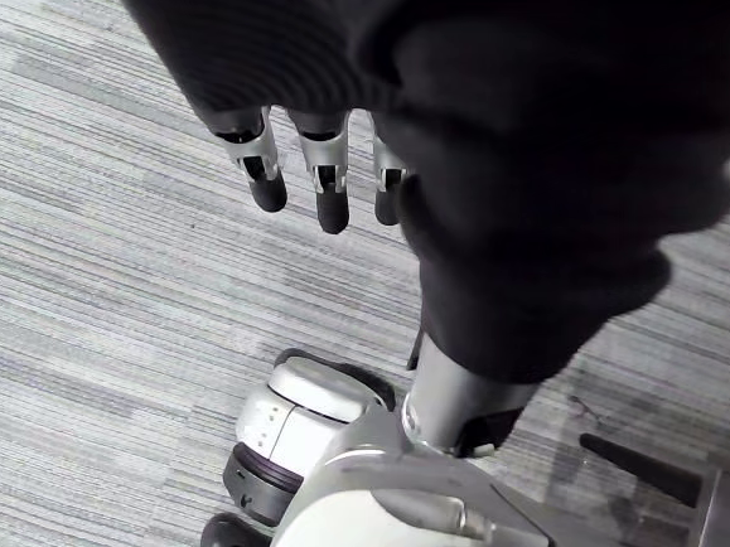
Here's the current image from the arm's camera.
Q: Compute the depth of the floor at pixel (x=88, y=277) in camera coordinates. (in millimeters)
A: About 589 millimeters
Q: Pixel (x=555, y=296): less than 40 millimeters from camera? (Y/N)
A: N
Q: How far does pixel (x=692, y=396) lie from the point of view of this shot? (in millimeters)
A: About 631 millimeters
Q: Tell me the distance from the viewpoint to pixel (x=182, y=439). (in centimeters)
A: About 58.2 centimeters
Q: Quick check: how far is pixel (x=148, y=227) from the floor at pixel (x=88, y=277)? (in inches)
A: About 4.4 inches
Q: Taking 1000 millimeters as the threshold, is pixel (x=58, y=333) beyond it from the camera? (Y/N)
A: N
